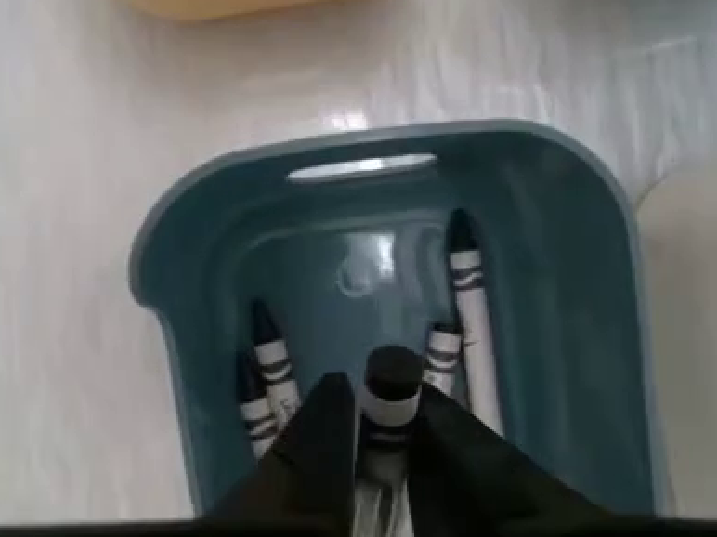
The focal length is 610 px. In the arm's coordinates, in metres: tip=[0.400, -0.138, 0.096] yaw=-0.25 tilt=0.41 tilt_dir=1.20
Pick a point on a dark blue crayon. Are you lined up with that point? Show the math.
Dark blue crayon: pixel (391, 381)
Spot straight below the gripper: (346, 376)
Error right in the image: about -0.001 m
Error up in the image: about 0.006 m
Image right, in the arm's axes = (cos(yaw), sin(yaw)) = (cos(-0.25), sin(-0.25)) = (0.969, -0.247)
Image up, in the arm's axes = (-sin(yaw), cos(yaw)) = (0.247, 0.969)
Move = error right * image right + error up * image up = -0.001 * (0.969, -0.247) + 0.006 * (0.247, 0.969) = (0.001, 0.006) m
Goal = tip + move = (0.400, -0.138) + (0.001, 0.006) = (0.401, -0.132) m
Distance to move = sqrt(0.001^2 + 0.006^2) = 0.006 m
Lined up (within 0.02 m)? 0.006 < 0.02, so yes
